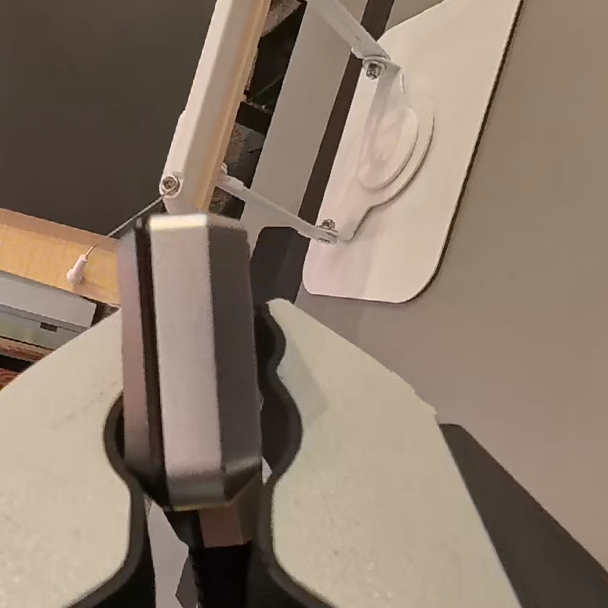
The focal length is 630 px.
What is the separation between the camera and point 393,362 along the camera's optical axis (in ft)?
1.450

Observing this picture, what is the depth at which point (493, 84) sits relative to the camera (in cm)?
44.2

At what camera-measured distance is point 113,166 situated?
1.291 ft

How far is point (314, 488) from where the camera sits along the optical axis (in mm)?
82

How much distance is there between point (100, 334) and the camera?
109mm

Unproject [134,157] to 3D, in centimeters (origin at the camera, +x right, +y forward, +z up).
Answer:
(-10.9, 39.0, 8.9)

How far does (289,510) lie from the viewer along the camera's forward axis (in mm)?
78

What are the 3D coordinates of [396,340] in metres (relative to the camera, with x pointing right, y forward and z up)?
(0.057, 0.447, -0.028)

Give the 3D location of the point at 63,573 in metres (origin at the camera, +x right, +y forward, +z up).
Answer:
(-0.027, 0.065, -0.030)

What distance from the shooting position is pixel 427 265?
1.437ft

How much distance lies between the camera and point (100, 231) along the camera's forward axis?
39.2cm

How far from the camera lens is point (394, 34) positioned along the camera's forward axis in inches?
22.00
